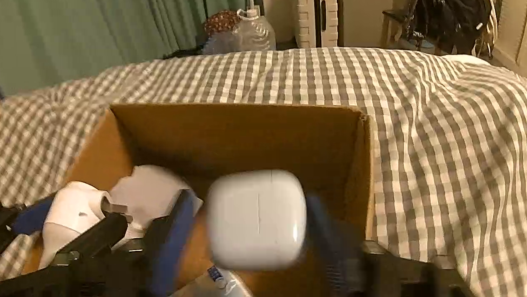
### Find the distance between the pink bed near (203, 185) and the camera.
not in view

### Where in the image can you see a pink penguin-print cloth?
no pink penguin-print cloth in view

### depth from camera for the open cardboard box near (236, 137)
204 millimetres

### Give a pixel on the checked bed cover, and its distance along the optical axis in mm.
(462, 149), 191 millimetres

